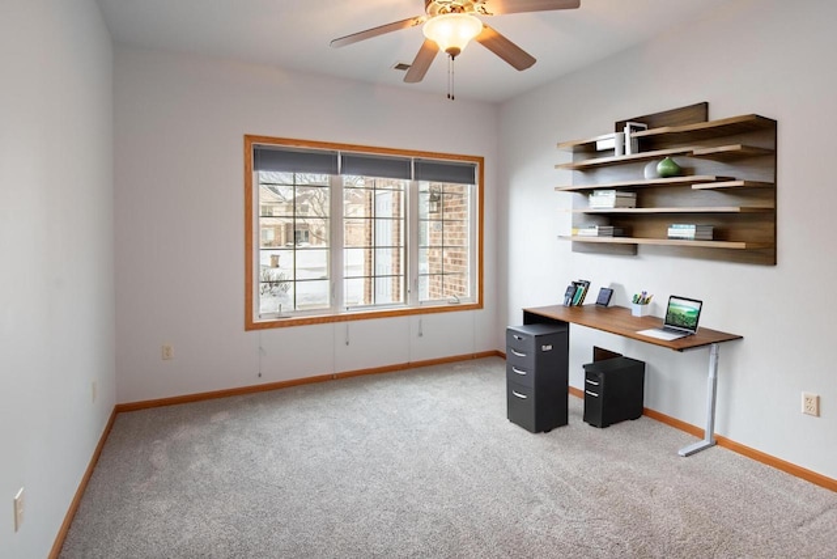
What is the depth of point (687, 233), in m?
3.175
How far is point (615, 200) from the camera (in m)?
3.684
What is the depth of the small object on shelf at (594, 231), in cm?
382.8
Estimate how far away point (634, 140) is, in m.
3.545
